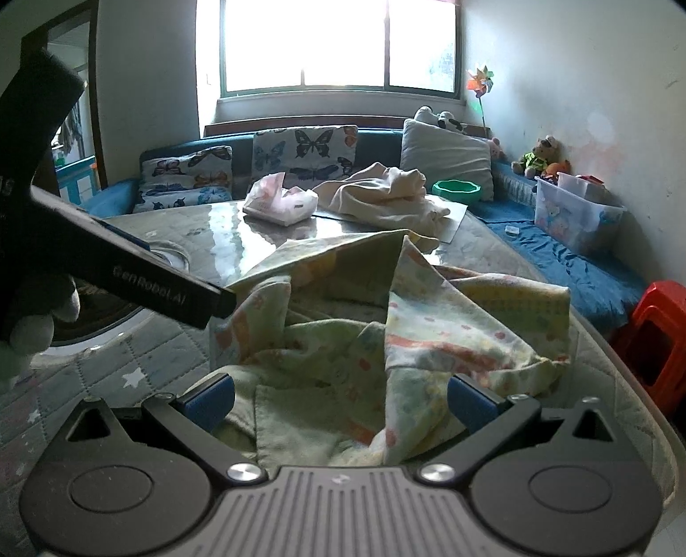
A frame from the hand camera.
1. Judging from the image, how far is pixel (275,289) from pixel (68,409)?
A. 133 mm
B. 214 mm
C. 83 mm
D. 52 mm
B. 214 mm
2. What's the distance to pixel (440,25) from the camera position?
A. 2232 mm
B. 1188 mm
A. 2232 mm
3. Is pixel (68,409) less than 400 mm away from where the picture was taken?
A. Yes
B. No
A. Yes
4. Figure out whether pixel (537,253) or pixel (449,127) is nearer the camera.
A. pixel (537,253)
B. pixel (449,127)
A. pixel (537,253)
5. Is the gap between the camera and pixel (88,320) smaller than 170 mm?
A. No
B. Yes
A. No
